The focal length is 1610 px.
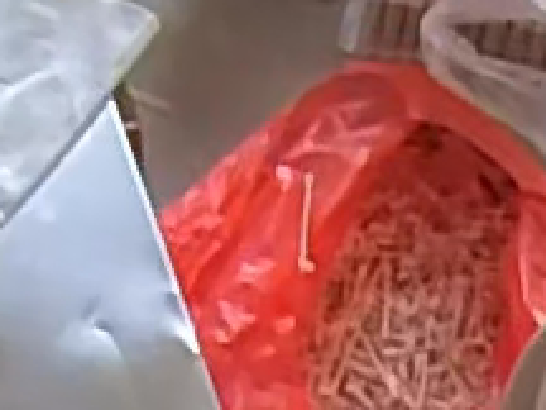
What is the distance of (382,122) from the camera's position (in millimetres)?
1067

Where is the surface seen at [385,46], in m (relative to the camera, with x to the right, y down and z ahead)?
(0.088, -0.123, 1.252)

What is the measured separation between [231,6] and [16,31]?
0.676 meters

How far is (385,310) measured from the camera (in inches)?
41.79

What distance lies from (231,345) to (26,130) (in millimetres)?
386

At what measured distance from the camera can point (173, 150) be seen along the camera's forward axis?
4.167 feet

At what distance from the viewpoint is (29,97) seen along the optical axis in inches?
24.24

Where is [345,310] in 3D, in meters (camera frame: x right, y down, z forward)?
(0.047, 0.069, 1.061)

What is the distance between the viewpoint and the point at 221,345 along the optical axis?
959 millimetres

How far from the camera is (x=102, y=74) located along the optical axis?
0.627 meters

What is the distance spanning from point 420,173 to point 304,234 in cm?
17.6

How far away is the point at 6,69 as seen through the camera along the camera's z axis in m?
0.620

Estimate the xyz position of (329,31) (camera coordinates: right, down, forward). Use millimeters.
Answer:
(46, -139, 1286)

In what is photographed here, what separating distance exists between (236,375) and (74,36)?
369mm

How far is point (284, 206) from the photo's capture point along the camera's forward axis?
3.309ft

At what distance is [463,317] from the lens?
3.491 ft
